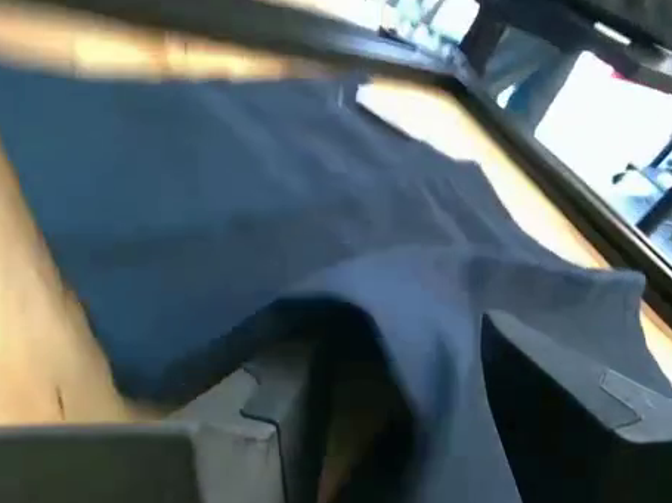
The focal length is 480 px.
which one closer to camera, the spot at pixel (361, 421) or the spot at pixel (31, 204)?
The spot at pixel (361, 421)
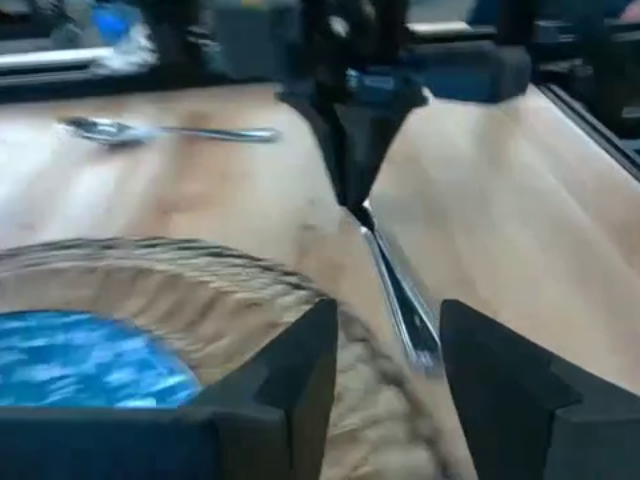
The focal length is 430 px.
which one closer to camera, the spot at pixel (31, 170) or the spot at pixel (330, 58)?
The spot at pixel (330, 58)
